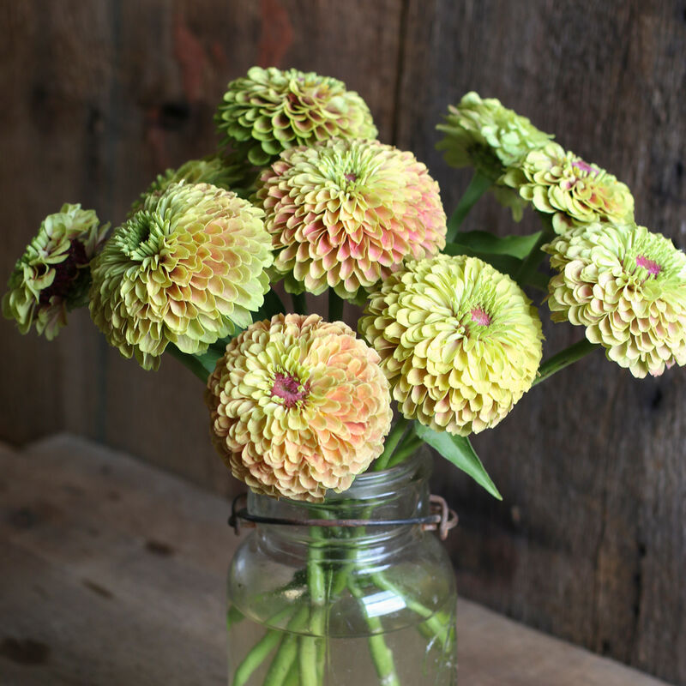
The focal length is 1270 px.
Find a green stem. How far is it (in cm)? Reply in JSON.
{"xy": [413, 605], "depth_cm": 61.7}
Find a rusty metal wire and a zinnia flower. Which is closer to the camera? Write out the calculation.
Rusty metal wire: at (428, 522), depth ≈ 62.4 cm
Zinnia flower: at (348, 213), depth ≈ 52.7 cm
Comparison: 52.7 < 62.4
Answer: zinnia flower
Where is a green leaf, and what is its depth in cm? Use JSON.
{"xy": [499, 243], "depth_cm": 62.1}
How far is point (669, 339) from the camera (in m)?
0.521
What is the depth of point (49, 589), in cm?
82.9
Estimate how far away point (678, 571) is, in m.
0.756
